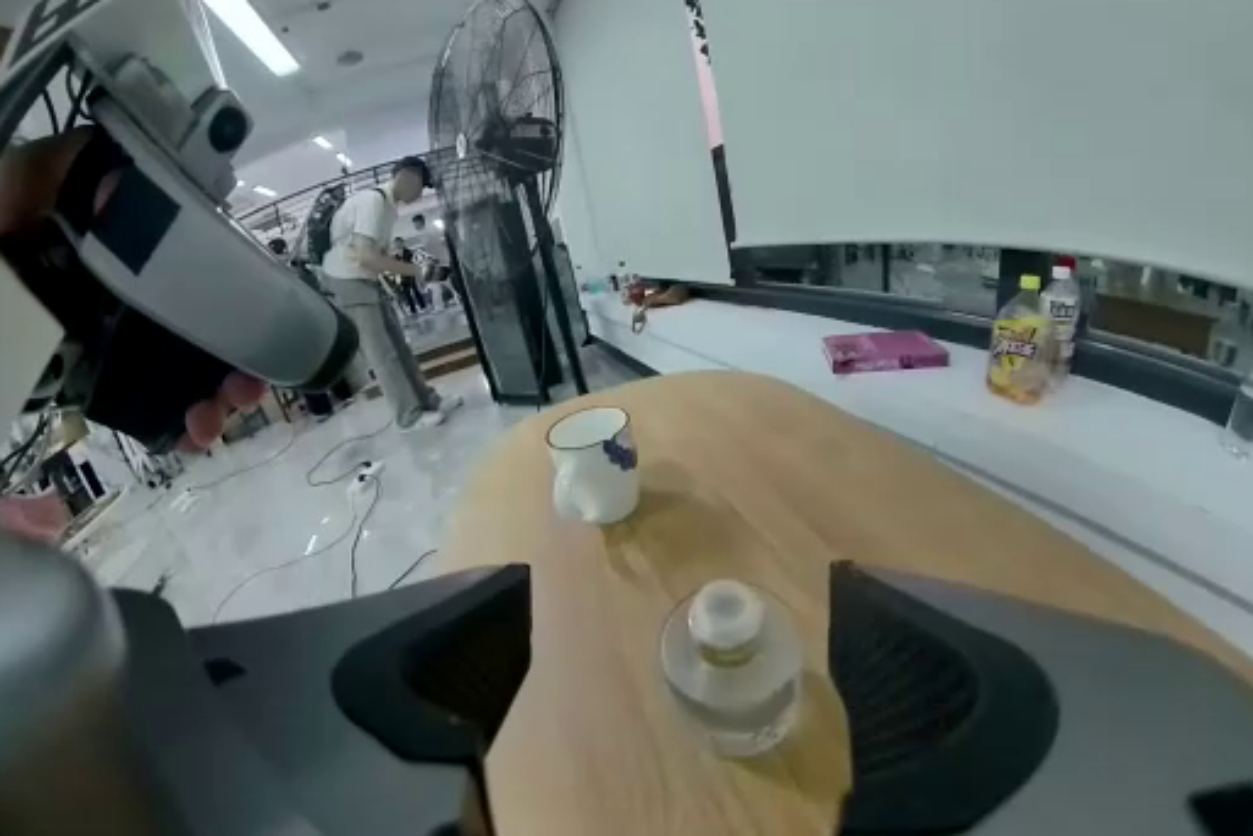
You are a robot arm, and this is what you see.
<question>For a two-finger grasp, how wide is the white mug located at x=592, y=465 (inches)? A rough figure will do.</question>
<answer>3in</answer>
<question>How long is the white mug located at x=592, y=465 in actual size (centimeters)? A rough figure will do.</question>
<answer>11cm</answer>
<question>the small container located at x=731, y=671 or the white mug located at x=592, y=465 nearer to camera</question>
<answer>The small container</answer>
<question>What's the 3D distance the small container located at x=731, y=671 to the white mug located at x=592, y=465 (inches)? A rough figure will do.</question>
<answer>8in</answer>
